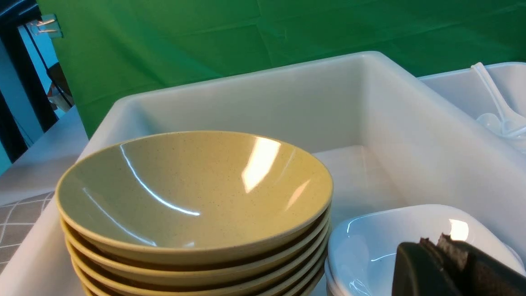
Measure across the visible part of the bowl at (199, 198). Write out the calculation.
Physical size ≈ 20.3 cm
Edges: (57, 204), (332, 193)
Apparent size = √((332 - 57)² + (204 - 193)²) = 275 px
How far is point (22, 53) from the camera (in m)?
1.13
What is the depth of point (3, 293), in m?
0.27
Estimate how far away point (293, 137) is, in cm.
62.8
